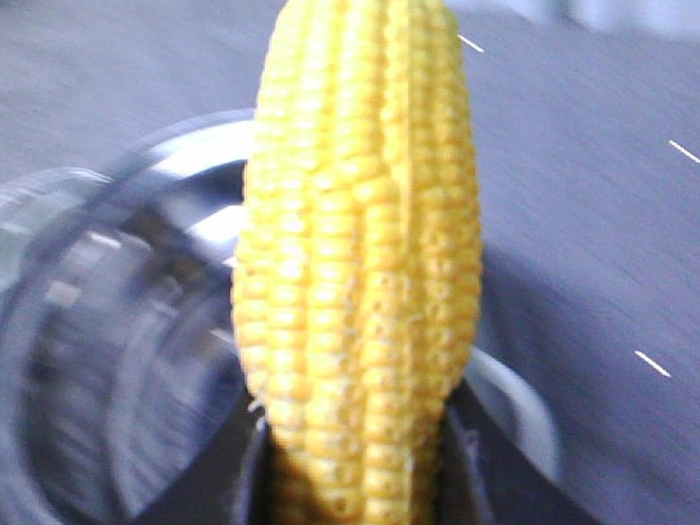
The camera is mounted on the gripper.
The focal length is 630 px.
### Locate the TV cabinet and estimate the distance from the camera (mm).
The camera can't see the TV cabinet from here.

